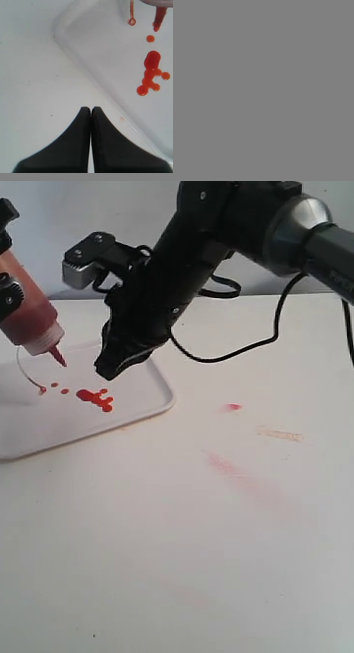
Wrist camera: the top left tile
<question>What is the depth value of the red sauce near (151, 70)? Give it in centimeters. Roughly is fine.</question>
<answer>Approximately 24 centimeters.</answer>
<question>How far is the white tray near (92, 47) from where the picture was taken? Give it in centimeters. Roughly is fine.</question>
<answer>Somewhere near 26 centimeters.</answer>
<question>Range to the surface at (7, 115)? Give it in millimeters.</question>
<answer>259 millimeters or so.</answer>
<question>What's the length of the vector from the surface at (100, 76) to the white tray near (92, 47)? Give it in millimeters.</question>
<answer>Around 46 millimeters.</answer>
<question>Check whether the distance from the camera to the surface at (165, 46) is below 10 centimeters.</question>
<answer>No</answer>
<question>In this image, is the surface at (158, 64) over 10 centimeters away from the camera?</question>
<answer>Yes</answer>
